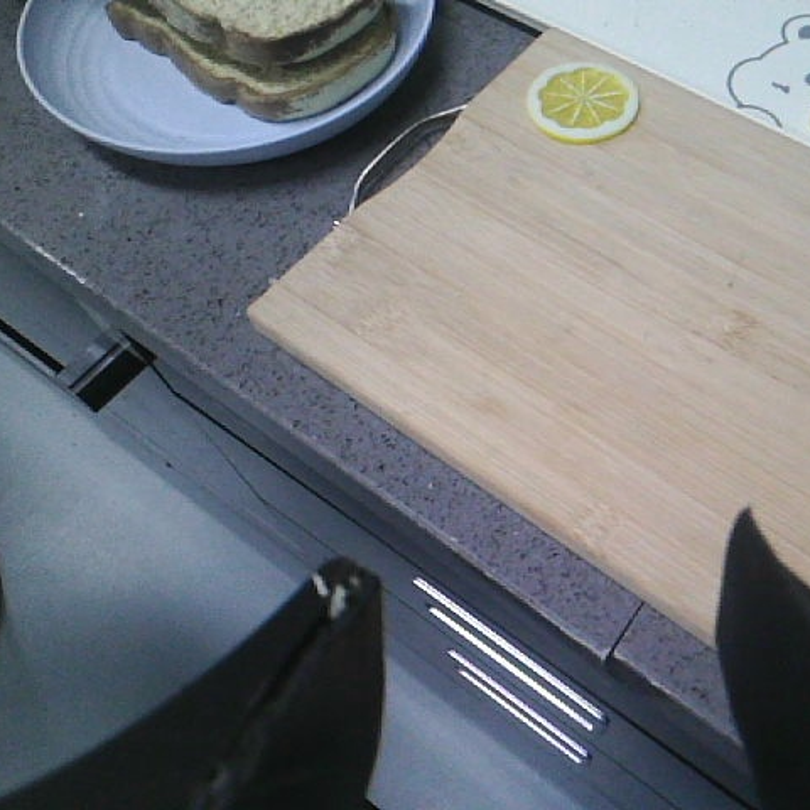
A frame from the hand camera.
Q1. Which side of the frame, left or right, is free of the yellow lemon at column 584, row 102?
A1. left

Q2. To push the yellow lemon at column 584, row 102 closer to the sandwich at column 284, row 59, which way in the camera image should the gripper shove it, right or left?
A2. left

